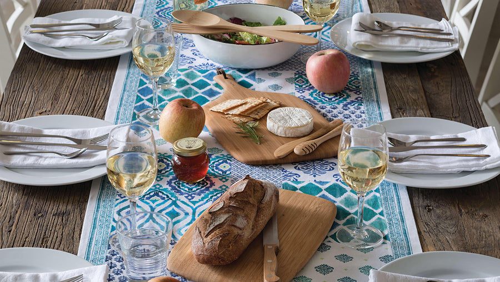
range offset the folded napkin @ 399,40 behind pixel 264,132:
0.2 meters.
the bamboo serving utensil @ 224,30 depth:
1.6 meters.
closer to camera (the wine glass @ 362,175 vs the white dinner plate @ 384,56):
The wine glass.
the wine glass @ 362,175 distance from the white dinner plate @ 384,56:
0.5 meters.
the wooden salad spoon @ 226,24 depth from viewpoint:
1.6 meters.
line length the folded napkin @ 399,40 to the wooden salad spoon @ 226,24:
0.4 meters.
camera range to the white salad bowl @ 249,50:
1.5 meters.
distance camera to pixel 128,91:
1.5 meters.
